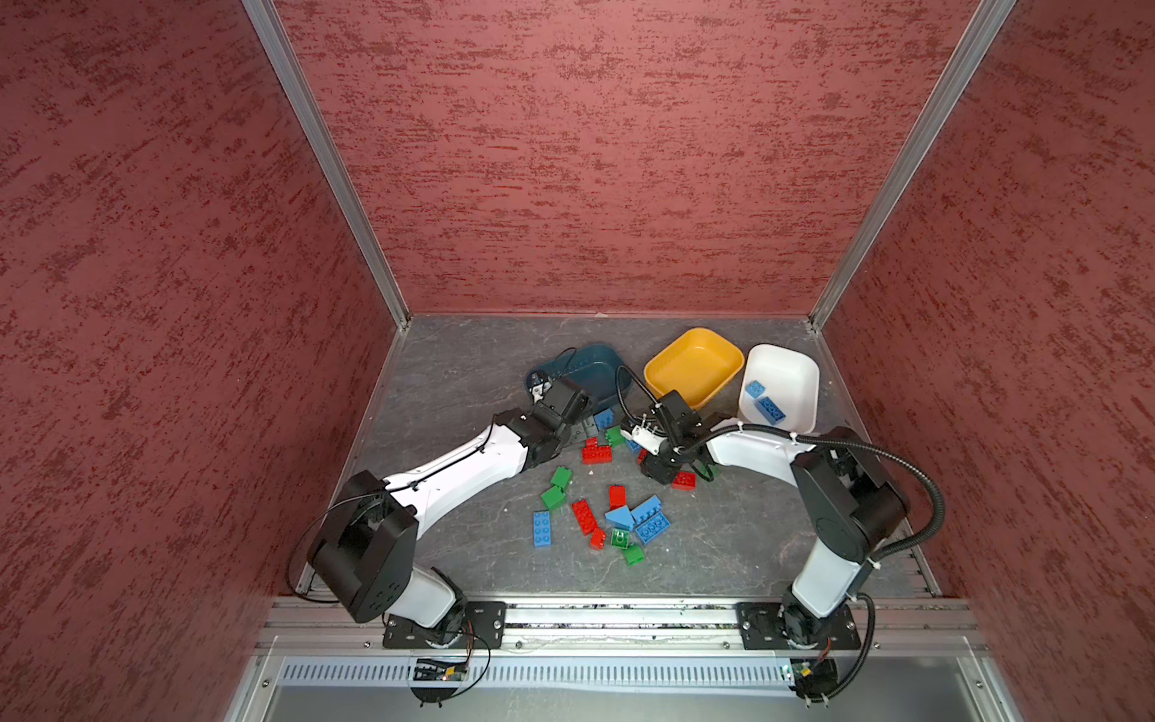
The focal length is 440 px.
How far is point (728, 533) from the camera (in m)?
0.87
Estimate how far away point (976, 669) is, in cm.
72.5
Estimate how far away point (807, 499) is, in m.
0.51
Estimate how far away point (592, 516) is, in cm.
87.6
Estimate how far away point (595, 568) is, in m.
0.82
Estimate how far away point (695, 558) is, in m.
0.83
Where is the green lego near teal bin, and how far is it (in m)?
(613, 437), 0.974 m
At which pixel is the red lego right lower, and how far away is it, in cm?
(686, 481), 91.7 cm
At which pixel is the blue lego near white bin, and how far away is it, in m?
(765, 405), 1.029 m
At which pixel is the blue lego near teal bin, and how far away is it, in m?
(604, 419), 1.003 m
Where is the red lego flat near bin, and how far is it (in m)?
(594, 453), 0.955 m
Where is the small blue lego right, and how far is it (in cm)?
(754, 388), 106.2 cm
